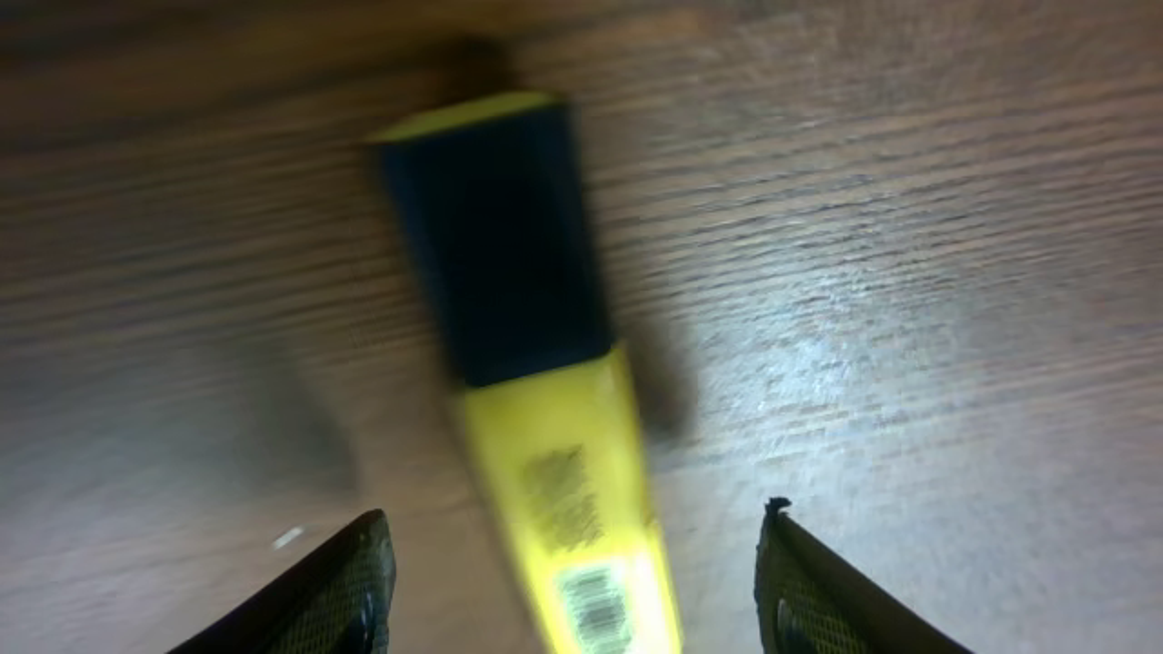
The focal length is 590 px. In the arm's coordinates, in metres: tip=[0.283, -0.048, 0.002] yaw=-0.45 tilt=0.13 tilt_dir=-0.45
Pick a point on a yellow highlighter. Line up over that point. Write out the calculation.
Yellow highlighter: pixel (475, 160)
Going straight down, the gripper lands at: (574, 541)
Gap right in the image ~ -0.011 m
Gap up in the image ~ 0.060 m
Image right, in the arm's axes = (cos(yaw), sin(yaw)) = (cos(-0.45), sin(-0.45)) = (0.900, -0.435)
Image up, in the arm's axes = (-sin(yaw), cos(yaw)) = (0.435, 0.900)
Move = gap right * image right + gap up * image up = -0.011 * (0.900, -0.435) + 0.060 * (0.435, 0.900) = (0.016, 0.059) m
New position = tip + move = (0.283, -0.048) + (0.016, 0.059) = (0.299, 0.011) m
Distance to move = sqrt(0.016**2 + 0.059**2) = 0.061 m
Lined up already (within 0.02 m)? 0.061 >= 0.02, so no
